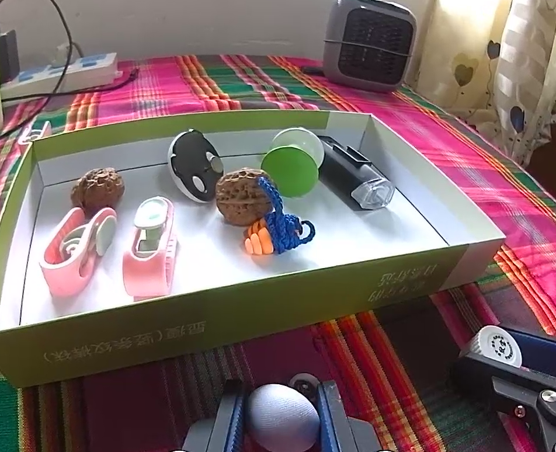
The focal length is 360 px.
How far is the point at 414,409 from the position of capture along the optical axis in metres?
0.123

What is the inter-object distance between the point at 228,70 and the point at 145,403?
427 mm

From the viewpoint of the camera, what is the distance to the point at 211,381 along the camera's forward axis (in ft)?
0.399

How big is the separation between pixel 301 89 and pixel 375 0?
0.167m

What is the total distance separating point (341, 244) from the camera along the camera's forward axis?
0.624 ft

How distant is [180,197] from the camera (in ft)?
0.665

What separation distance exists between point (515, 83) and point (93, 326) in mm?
688

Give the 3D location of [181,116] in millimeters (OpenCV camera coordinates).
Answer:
(-59, -71, 214)

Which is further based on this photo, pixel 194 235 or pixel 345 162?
pixel 345 162

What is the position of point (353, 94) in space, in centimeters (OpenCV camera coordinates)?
(9.4, -17.0, 43.2)

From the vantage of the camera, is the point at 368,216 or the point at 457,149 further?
the point at 457,149

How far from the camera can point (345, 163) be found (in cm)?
22.1

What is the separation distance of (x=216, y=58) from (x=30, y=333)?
1.612ft

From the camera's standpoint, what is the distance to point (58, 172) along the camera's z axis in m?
0.197

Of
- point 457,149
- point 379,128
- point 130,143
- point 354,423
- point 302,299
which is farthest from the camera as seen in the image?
point 457,149

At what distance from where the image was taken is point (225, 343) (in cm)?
13.0

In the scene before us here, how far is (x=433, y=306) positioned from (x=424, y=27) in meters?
0.736

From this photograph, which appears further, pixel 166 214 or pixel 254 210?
pixel 254 210

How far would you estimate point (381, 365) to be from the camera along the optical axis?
137mm

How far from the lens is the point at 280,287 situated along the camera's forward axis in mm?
120

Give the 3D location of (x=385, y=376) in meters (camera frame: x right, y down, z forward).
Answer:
(0.045, 0.060, 0.133)

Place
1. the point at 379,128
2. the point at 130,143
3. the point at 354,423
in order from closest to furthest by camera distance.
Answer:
the point at 354,423
the point at 130,143
the point at 379,128

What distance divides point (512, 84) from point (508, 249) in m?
0.464
